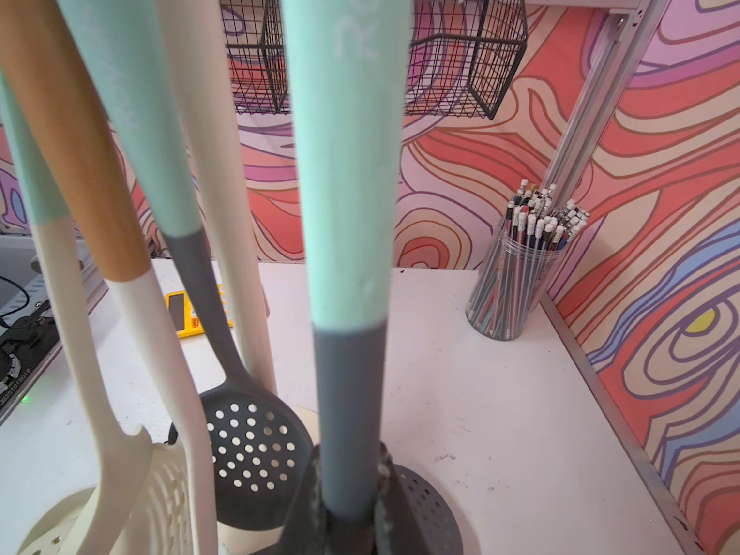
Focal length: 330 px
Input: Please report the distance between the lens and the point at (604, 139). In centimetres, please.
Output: approx. 50 cm
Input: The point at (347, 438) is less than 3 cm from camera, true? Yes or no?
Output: no
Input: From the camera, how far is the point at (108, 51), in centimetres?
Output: approx. 7 cm
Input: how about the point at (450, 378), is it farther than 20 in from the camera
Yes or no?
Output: no
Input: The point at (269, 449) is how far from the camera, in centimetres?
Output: approx. 22 cm
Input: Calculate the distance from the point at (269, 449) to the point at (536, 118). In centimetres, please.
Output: approx. 54 cm
